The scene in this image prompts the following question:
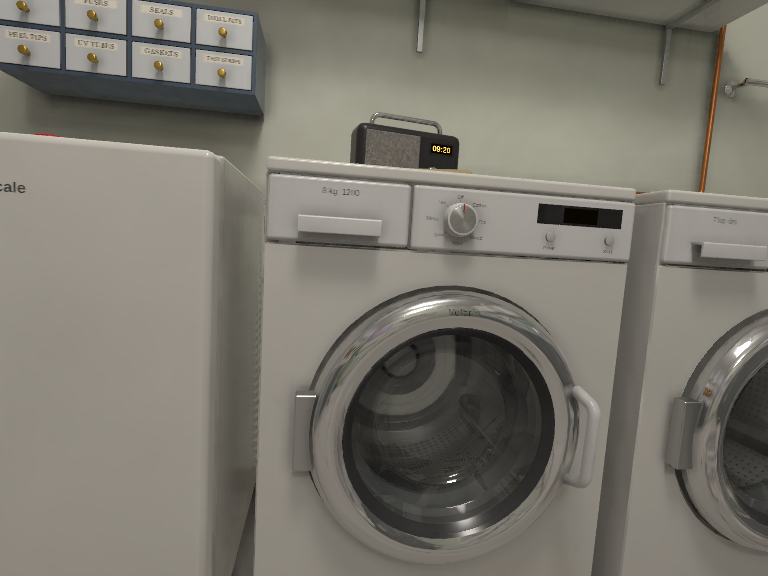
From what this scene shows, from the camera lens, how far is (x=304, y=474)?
0.69m

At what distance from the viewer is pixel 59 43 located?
908mm

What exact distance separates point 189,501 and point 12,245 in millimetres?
424

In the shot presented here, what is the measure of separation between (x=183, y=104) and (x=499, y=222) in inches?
34.26

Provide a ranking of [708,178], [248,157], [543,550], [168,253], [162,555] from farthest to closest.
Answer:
[708,178]
[248,157]
[543,550]
[162,555]
[168,253]

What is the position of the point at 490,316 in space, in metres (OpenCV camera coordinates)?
(0.161, 0.043, 0.653)

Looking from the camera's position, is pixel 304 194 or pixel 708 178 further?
pixel 708 178

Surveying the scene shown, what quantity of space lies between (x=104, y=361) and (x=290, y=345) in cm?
25.1

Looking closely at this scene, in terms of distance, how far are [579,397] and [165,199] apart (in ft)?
2.21

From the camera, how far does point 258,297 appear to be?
1.11m

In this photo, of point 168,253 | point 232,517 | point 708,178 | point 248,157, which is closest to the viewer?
point 168,253

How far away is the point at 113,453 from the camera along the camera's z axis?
609mm

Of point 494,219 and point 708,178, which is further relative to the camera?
point 708,178

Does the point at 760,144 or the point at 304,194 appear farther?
the point at 760,144

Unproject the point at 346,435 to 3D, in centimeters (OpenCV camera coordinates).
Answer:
(-5.7, 22.4, 65.5)

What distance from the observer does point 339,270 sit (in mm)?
659

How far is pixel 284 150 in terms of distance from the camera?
1162 millimetres

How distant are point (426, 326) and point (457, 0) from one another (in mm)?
1018

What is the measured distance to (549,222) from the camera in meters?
0.70

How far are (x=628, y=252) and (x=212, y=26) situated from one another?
0.97 metres

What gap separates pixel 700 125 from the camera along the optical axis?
1.34 meters

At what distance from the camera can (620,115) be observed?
129.5cm

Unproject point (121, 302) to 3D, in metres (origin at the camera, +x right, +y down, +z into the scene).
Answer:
(-0.358, 0.020, 0.589)
